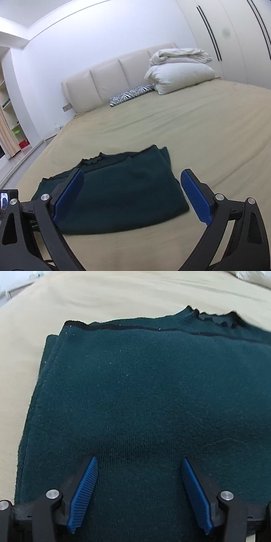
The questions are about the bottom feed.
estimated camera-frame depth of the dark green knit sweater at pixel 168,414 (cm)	13.6
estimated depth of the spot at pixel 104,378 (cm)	15.7
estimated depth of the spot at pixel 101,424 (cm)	13.0
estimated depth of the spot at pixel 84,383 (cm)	15.3
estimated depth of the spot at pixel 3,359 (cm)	22.3
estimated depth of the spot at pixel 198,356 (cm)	17.6
